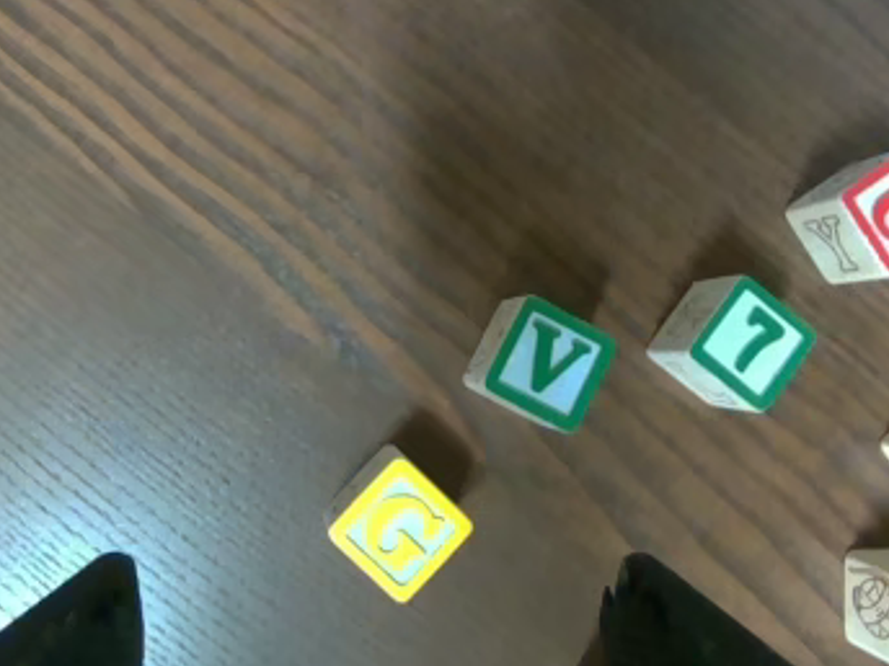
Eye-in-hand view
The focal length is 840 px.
If the image is rotated 180 degrees, which side of the green-edged cube at 536,370 does the yellow cube at 399,527 end up on: right or left?
Answer: right
A speaker who always confuses left and right asks for 'the right one' of the yellow cube at 399,527 and the green-edged cube at 536,370 in this picture. Which do they actually want, the yellow cube at 399,527 or the green-edged cube at 536,370?
Answer: the yellow cube
